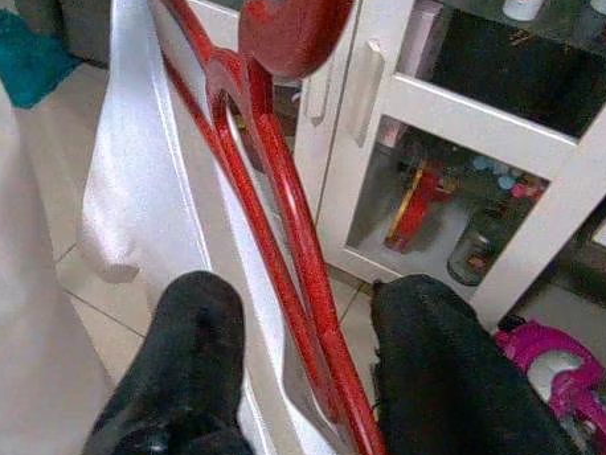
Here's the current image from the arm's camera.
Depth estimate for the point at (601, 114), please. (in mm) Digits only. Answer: 589
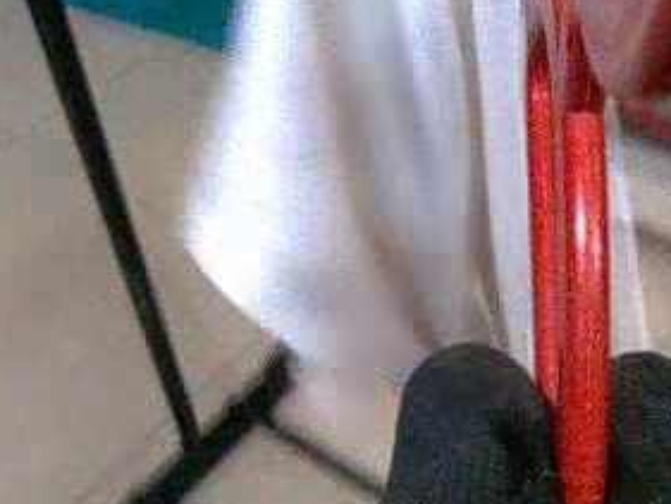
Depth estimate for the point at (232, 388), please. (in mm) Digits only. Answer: 1047
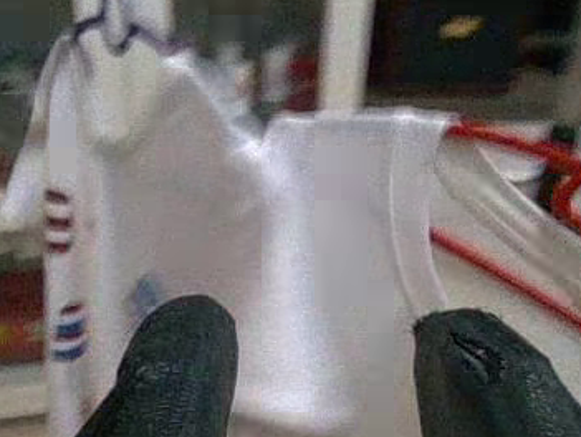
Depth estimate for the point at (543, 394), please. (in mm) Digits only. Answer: 73
